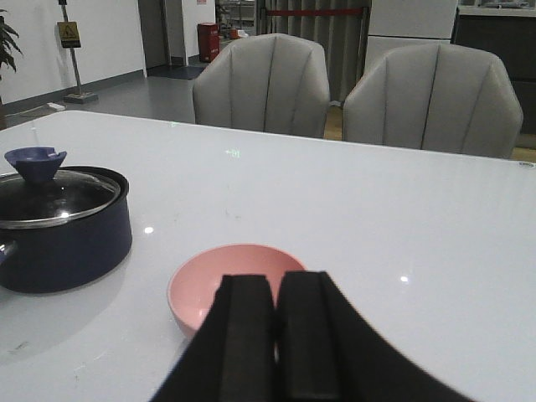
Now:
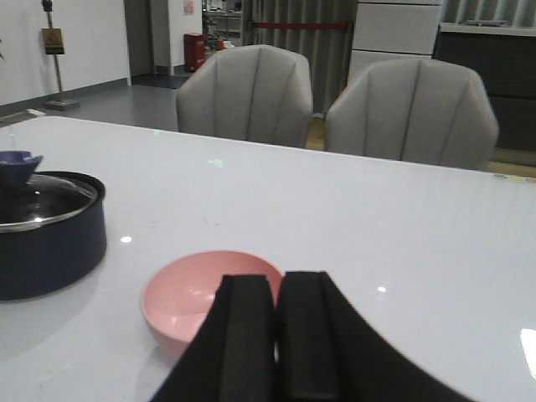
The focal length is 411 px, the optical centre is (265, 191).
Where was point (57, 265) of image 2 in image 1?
[85, 259]
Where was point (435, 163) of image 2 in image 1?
[455, 151]
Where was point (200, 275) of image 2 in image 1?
[224, 268]
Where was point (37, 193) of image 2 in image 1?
[62, 188]
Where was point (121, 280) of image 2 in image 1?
[146, 273]
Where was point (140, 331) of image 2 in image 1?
[166, 323]
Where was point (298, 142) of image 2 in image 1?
[316, 132]
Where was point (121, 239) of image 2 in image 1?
[146, 232]
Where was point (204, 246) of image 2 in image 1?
[226, 239]
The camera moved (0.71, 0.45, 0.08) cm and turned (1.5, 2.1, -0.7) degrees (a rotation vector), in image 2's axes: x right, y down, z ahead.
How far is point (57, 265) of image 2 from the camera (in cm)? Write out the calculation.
Match in image 1: (85, 259)
Lens distortion: small
With the camera's turn undone = (85, 259) rotated by (-1.5, -2.1, 0.7) degrees = (65, 269)
Shift in x = 65 - 57 = 8 px, too small to triangulate
Depth: about 43.9 cm
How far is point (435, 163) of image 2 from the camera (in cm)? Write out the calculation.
Match in image 1: (455, 151)
Lens distortion: small
With the camera's turn undone = (455, 151) rotated by (-1.5, -2.1, 0.7) degrees = (437, 165)
Shift in x = 437 - 435 = 2 px, too small to triangulate
Depth: about 125.6 cm
